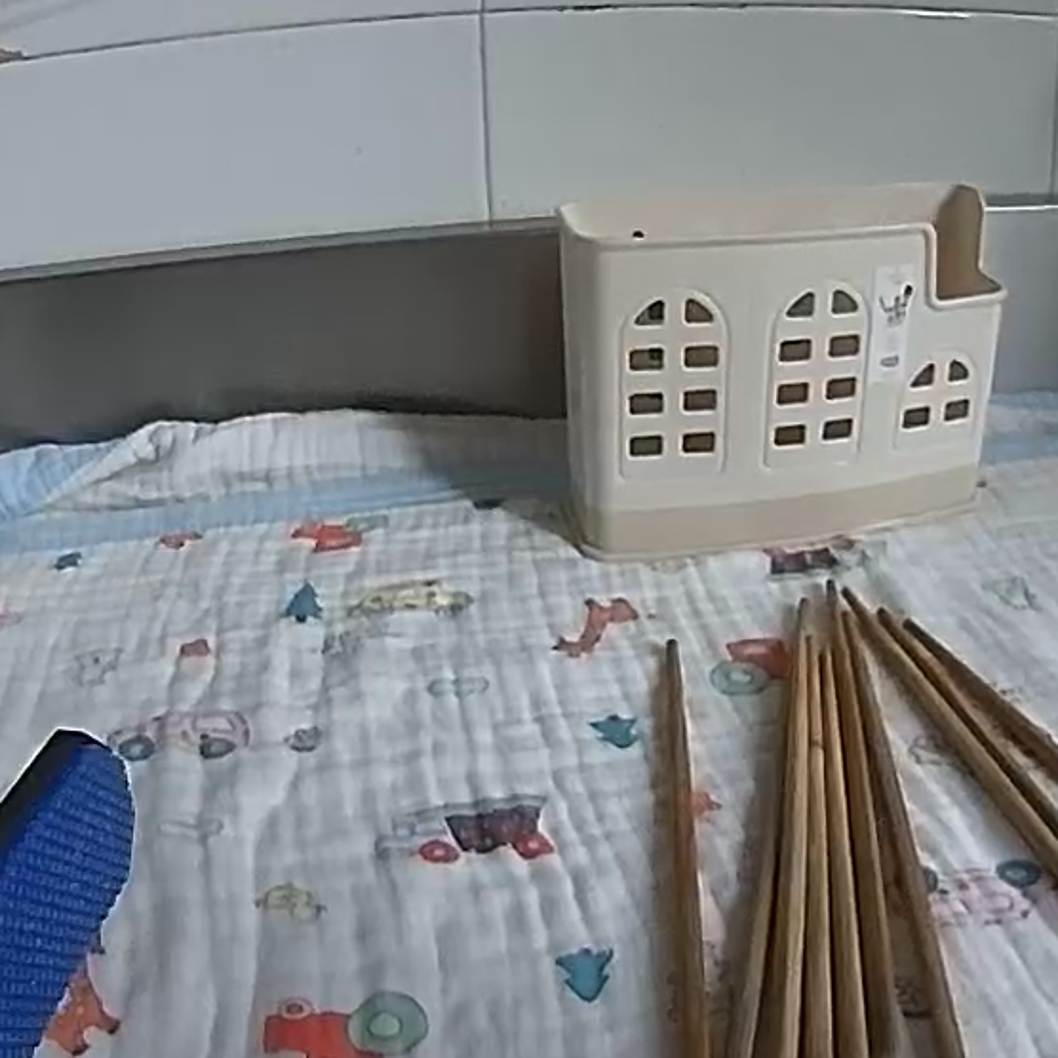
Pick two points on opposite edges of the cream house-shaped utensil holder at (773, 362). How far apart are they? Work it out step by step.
Physical size ≈ 15.7 cm
Edge pixels: (778, 193), (793, 543)
Size in the image = √((793 − 778)² + (543 − 193)²) = 350 px
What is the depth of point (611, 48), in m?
0.575
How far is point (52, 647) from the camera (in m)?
0.435
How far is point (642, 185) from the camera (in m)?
0.607
